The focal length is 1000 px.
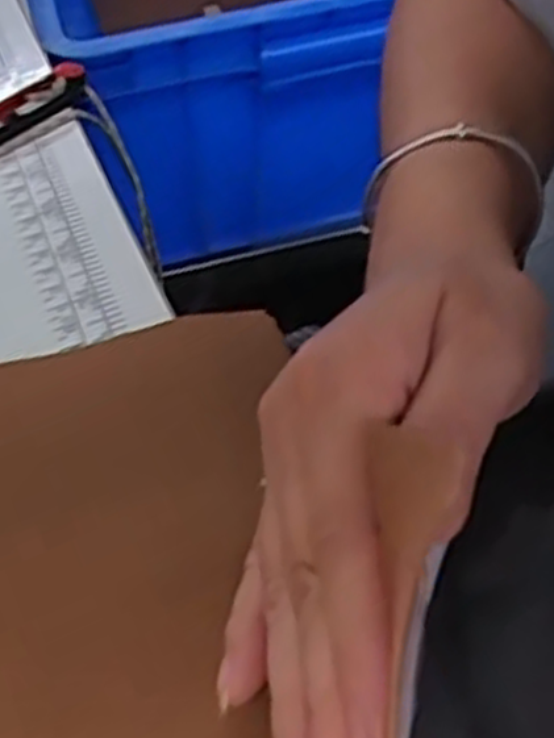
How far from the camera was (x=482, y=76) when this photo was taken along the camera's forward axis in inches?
13.59

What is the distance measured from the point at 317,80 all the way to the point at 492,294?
0.42 meters

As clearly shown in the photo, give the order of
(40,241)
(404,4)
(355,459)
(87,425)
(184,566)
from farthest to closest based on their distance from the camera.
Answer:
(404,4) > (40,241) > (87,425) > (184,566) > (355,459)

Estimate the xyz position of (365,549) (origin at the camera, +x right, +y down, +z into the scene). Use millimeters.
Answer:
(18, 37, 212)

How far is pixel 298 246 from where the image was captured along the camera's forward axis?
74.7cm

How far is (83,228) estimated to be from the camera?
376 millimetres

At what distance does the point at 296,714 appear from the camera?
229 mm

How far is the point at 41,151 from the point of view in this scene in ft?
1.33

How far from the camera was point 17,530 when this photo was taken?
289 mm

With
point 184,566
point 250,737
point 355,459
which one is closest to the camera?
point 355,459

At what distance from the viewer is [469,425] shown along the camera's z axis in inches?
9.31

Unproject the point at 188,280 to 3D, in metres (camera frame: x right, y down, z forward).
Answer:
(-0.065, -0.065, 0.738)

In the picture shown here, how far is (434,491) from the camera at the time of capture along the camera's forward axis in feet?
0.53

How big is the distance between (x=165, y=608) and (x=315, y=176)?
18.87 inches

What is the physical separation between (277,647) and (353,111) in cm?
49.8

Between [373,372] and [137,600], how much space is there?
95 mm

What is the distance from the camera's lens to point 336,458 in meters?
0.23

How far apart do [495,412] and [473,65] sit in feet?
0.53

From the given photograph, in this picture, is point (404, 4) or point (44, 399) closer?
point (44, 399)

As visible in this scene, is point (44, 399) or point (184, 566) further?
point (44, 399)

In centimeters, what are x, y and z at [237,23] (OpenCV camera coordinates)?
(-2.4, -20.6, 58.6)

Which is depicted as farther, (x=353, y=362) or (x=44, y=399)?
(x=44, y=399)

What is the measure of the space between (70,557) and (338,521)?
3.90 inches
